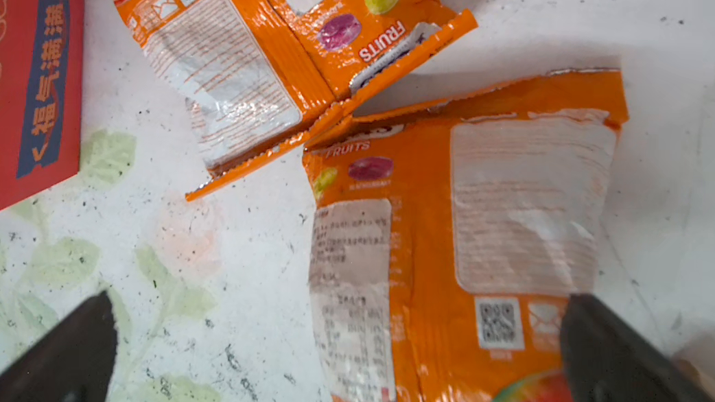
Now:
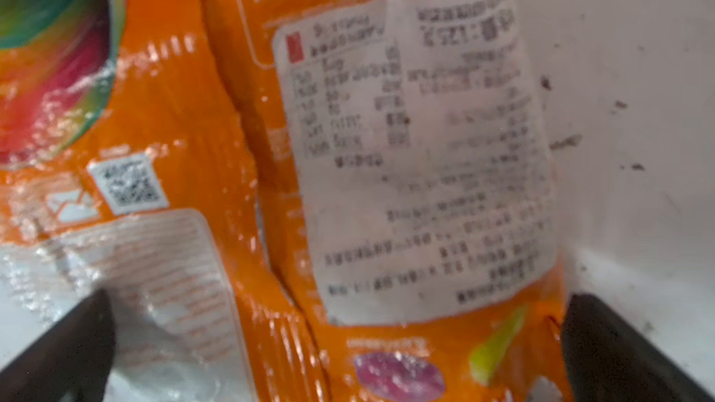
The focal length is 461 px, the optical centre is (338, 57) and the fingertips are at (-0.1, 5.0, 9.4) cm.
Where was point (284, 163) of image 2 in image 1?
out of view
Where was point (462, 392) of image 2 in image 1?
[370, 24]
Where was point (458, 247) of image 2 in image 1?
out of view
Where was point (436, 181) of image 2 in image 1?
out of view
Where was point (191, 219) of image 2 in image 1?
out of view
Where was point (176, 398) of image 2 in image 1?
[238, 94]
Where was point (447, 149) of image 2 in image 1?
out of view
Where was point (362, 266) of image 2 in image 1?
out of view
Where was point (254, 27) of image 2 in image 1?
out of view
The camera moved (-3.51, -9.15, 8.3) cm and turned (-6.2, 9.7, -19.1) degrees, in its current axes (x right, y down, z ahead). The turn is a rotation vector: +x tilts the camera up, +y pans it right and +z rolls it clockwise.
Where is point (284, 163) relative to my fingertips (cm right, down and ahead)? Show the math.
Same point in image 1: out of view, so can't triangulate
Depth ≈ 8.3 cm
Right of the camera = (x − centre x) × depth / focal length = (284 − 338) × 8.3 / 461 = -1.0 cm
Down from the camera = (y − centre y) × depth / focal length = (163 − 57) × 8.3 / 461 = 1.9 cm
From the fingertips = (right, down, depth) − fingertips = (-1.0, 1.9, 8.3) − (-0.1, 5.0, 9.4) = (-0.9, -3.1, -1.1) cm
Is that point where the fingertips would close? no
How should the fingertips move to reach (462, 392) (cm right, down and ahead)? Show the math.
Same point in image 1: (370, 24)
Lens distortion: small
Without the rotation = (370, 24) rotated by (6.2, -9.7, 19.1) degrees = (311, -26)
Disparity in y = -26 − 392 = -418 px
Pixels from centre = -26 − 57 = -83 px
Depth = (focal length × move down − pixels from centre × move ahead) / disparity = (461 × (-9.15) − (-83) × 8.3) / (-418) = (-4218.15 − (-688.9)) / (-418) = -3529.25 / (-418) = 8.4 cm
Right of the camera ≈ 2.3 cm
Down from the camera ≈ 5.7 cm
From the fingertips = (right, down, depth) − fingertips = (2.3, 5.7, 8.4) − (-0.1, 5.0, 9.4) = (2.4, 0.7, -1.0) cm
Is that point where the fingertips would close? maybe
